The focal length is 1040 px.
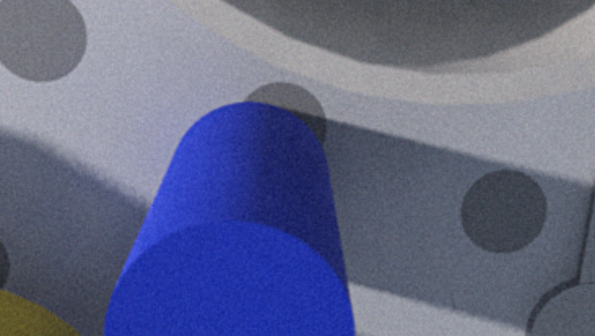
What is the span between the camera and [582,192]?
0.184 metres

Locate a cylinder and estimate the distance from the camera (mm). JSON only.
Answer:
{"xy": [234, 288], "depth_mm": 113}

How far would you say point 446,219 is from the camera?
0.185 metres

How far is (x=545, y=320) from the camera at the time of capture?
0.186 meters

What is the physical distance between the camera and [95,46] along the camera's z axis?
177mm

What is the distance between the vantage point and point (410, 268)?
0.187 m
